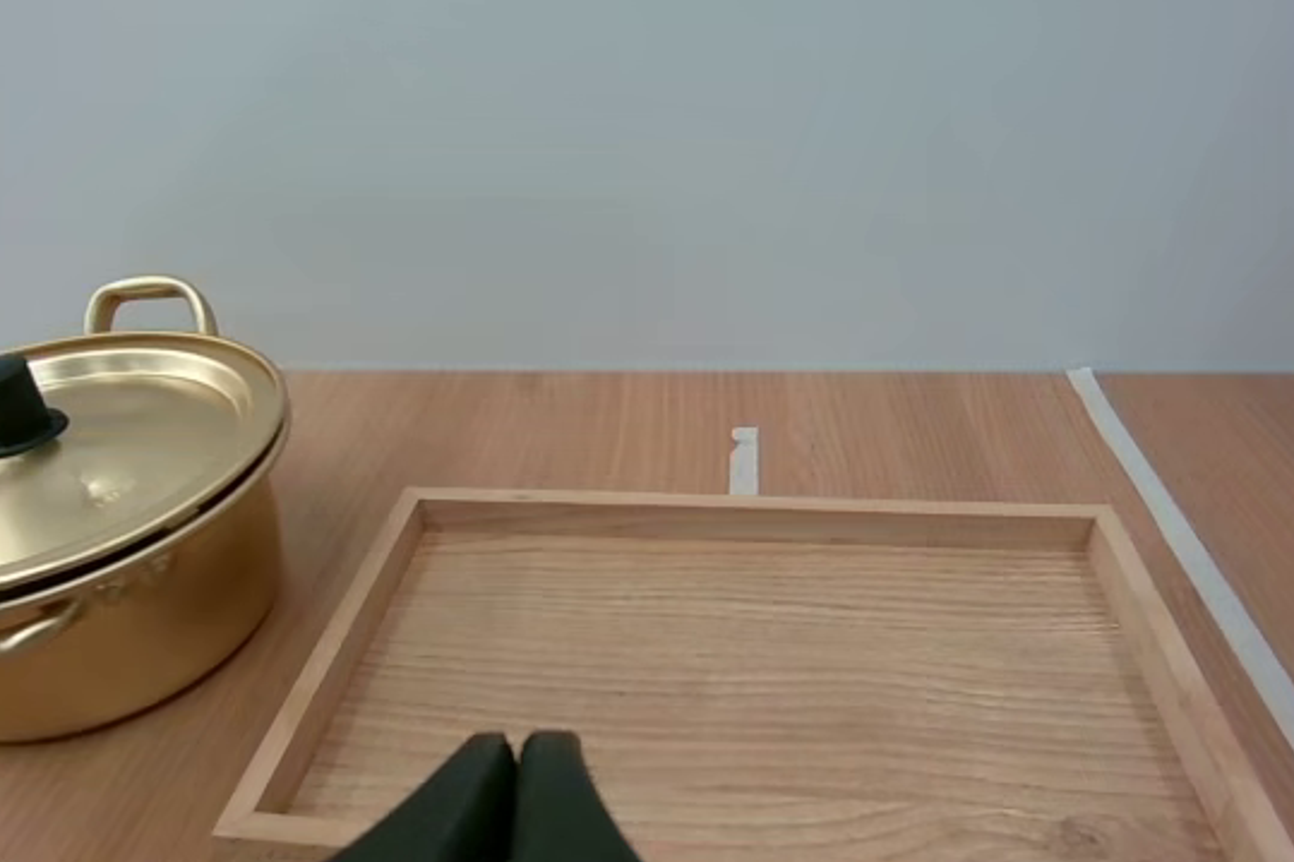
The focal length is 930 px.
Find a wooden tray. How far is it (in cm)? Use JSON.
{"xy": [925, 728], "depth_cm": 26.8}
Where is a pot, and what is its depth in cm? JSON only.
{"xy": [56, 567], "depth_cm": 24.3}
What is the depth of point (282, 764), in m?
0.25
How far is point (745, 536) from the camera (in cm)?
34.2
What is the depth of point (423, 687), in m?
0.29
